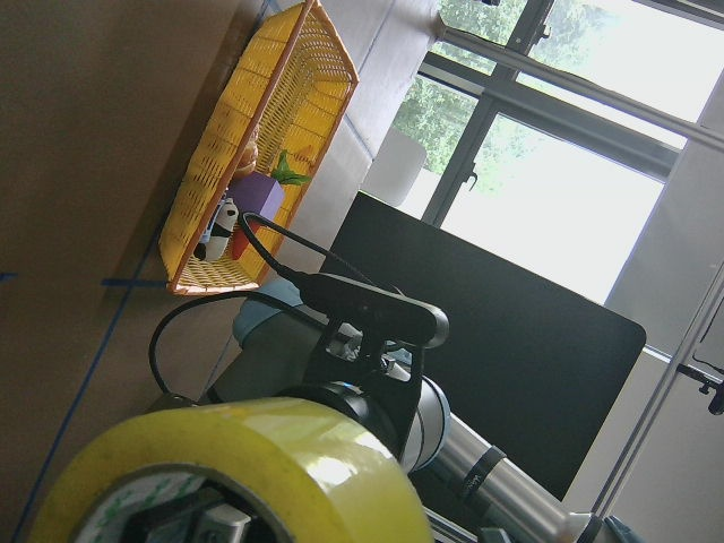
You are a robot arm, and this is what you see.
Along the camera's viewing axis, pixel <96, 516> is 6.5 inches out.
Along the camera's viewing axis, pixel <358, 388> is 12.5 inches out.
Along the camera's viewing axis, pixel <13, 51> is 15.5 inches out.
